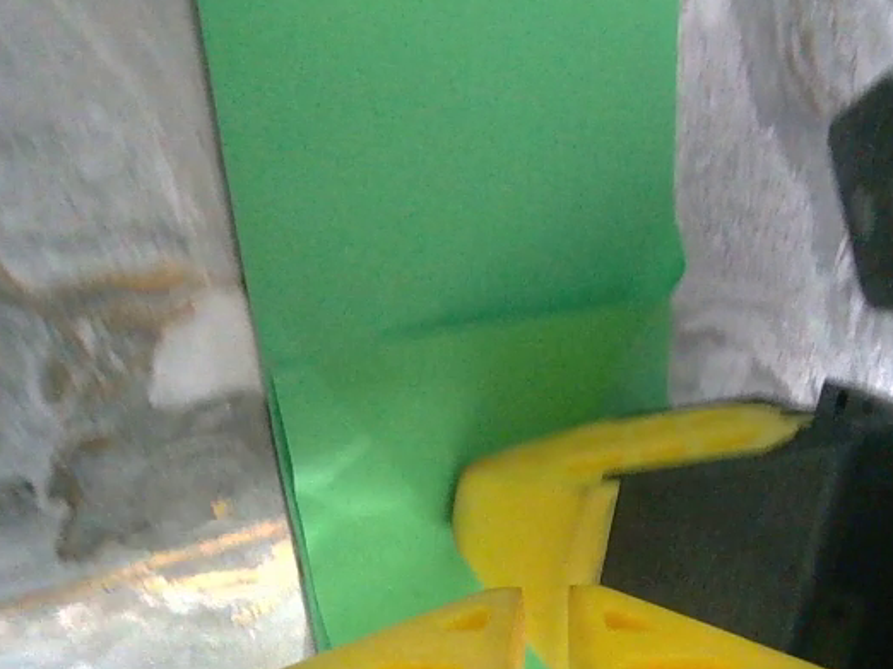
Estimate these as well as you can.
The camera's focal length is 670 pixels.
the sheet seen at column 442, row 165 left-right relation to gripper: left
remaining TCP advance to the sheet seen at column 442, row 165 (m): 0.049
